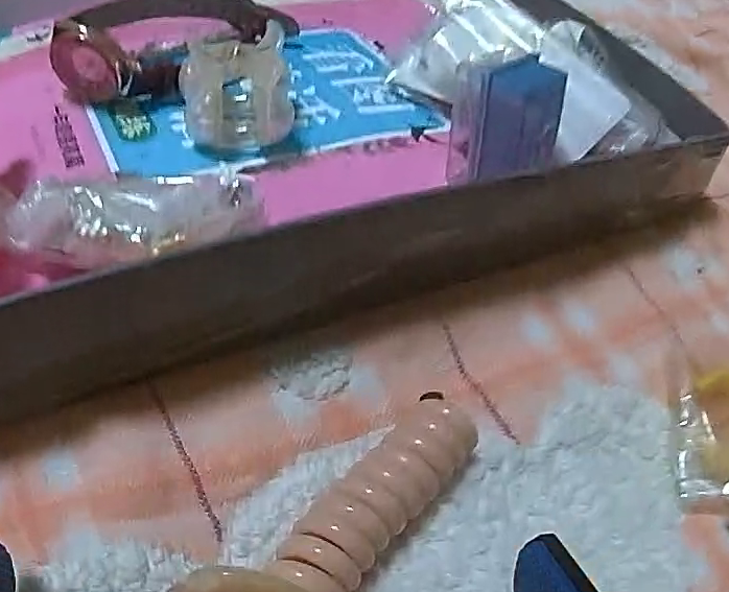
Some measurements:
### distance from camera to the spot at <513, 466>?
15.2 cm or so.

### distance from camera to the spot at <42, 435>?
12.7 cm or so.

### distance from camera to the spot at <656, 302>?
20.0 cm or so.

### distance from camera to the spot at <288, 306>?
14.8 cm or so.

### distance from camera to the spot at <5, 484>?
11.8 cm or so.

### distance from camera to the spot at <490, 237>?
17.1 cm or so.

